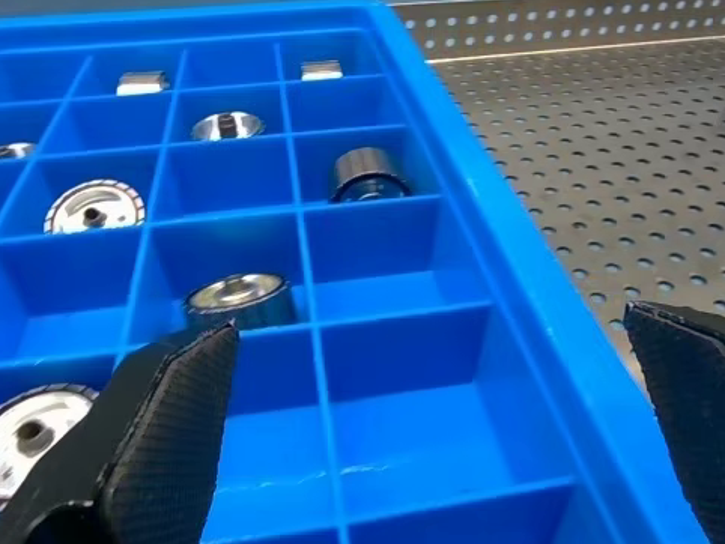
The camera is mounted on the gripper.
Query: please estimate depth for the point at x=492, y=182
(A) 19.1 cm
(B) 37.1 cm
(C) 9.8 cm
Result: A
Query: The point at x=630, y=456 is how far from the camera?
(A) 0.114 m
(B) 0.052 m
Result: A
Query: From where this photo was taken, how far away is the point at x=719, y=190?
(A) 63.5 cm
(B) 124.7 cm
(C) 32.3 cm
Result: C
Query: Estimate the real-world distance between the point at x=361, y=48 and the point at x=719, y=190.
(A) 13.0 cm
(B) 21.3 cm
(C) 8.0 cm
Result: B
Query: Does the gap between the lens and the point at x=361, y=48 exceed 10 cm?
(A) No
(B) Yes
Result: B
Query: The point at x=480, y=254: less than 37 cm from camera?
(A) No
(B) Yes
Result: B
